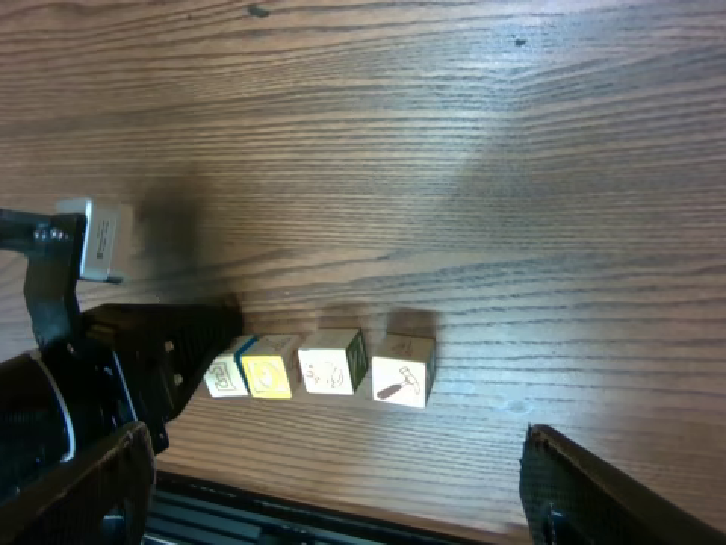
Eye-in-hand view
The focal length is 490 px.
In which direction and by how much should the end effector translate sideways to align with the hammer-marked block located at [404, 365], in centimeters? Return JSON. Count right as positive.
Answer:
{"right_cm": 3.7}
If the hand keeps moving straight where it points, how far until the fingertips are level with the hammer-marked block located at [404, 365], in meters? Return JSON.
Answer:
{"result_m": 0.151}
